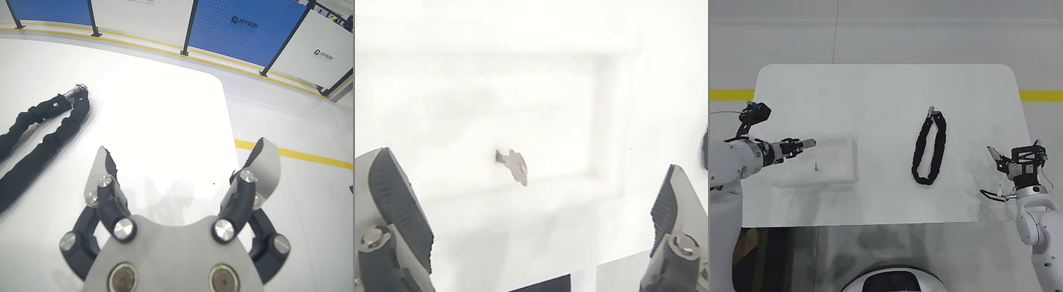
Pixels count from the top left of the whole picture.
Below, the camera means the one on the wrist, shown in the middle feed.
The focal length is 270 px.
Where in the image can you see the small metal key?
(513, 168)

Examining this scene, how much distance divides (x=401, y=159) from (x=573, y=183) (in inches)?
6.05

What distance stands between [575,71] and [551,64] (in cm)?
2.7

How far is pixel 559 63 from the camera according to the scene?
250 mm

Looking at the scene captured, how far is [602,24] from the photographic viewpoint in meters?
0.27

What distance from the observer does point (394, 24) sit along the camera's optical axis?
19.4cm

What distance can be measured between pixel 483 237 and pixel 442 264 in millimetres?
49

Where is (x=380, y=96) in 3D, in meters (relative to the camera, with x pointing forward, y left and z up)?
(0.199, 0.113, 0.037)

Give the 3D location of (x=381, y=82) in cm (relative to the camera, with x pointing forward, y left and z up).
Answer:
(19.8, 11.2, 4.7)

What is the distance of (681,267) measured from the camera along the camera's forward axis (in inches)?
3.05

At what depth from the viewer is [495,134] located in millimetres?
240

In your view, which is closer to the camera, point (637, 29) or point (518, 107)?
point (518, 107)

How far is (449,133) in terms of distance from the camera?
8.80 inches

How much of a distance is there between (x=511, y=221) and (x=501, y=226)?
12 mm

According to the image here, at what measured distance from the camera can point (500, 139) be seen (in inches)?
9.54

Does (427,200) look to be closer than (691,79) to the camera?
Yes

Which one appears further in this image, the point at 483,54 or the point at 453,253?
the point at 453,253

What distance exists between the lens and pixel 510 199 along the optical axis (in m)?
0.25
